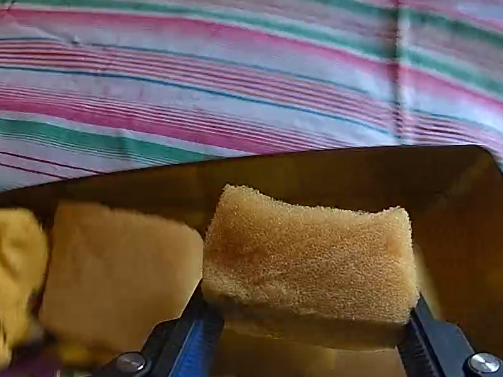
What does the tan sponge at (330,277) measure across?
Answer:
4.1 centimeters
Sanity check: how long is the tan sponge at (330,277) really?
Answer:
6.1 centimeters
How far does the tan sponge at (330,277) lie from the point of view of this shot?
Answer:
10.6 centimeters
